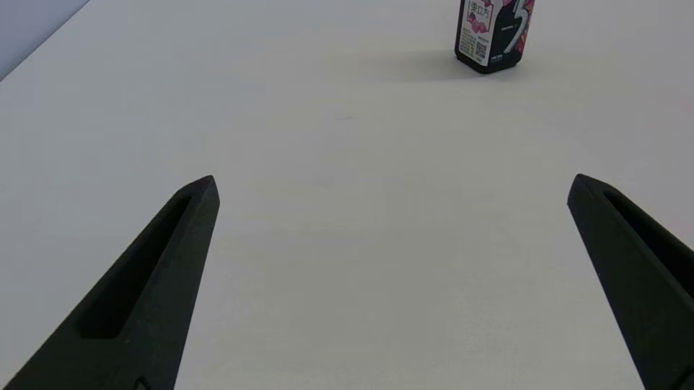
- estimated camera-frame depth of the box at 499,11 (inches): 12.8
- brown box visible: NO
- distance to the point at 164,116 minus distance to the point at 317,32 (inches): -4.0
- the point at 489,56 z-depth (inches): 13.7
